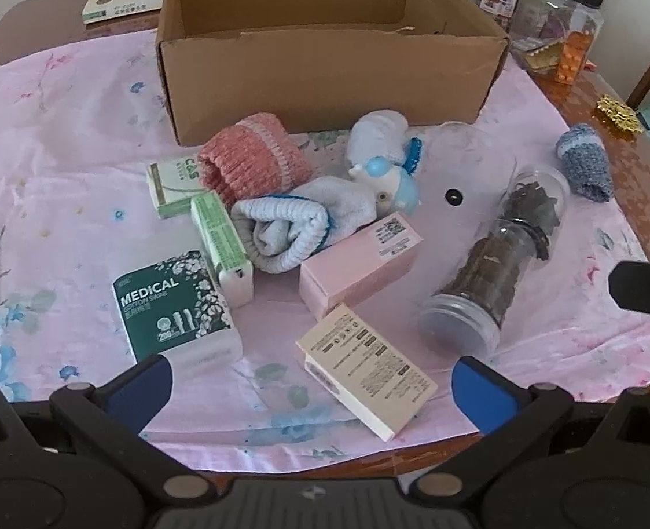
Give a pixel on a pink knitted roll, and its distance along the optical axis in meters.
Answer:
(254, 156), 0.291 meters

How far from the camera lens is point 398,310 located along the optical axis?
0.288 meters

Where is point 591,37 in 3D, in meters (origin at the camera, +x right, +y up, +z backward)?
(0.351, 0.292, -0.426)

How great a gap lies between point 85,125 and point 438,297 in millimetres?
356

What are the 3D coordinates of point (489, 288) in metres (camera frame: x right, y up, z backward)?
(0.103, -0.015, -0.255)

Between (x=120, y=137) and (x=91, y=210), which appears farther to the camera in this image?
(x=120, y=137)

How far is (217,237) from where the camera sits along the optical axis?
0.826 feet

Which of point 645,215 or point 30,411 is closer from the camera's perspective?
point 30,411

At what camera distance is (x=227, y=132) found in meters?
0.296

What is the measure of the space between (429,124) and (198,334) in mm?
292

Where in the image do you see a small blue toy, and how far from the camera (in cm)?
(389, 183), 28.9 cm

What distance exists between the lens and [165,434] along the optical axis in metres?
0.228

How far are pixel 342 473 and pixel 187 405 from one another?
10.0 cm

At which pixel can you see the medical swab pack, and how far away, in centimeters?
[176,313], 22.8 centimeters

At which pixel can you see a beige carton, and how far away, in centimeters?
(367, 378), 23.5 centimeters

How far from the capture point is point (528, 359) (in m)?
0.273

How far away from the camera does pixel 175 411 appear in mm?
236

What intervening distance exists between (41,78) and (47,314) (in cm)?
32.4

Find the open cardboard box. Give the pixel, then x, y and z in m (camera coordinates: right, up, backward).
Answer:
[318, 59], at (-0.005, 0.155, -0.302)

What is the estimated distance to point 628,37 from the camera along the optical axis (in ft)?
3.059

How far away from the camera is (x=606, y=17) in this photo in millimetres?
990

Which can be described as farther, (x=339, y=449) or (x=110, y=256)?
(x=110, y=256)
